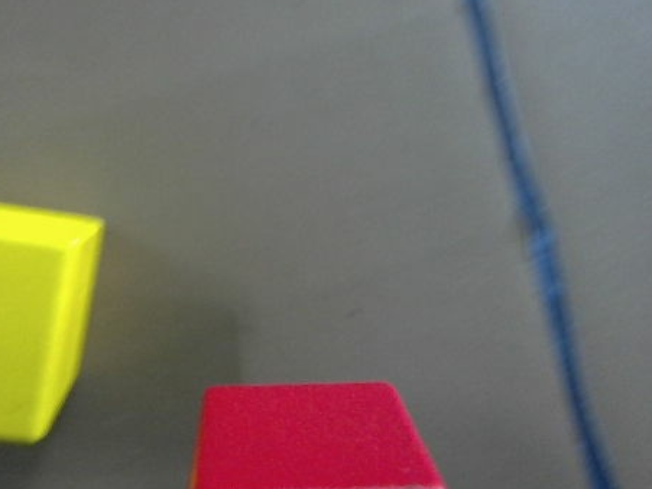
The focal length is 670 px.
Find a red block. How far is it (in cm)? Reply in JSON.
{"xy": [305, 450], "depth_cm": 14.5}
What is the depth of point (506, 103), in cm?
22.8
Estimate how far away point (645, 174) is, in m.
0.236
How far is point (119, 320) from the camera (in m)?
0.210
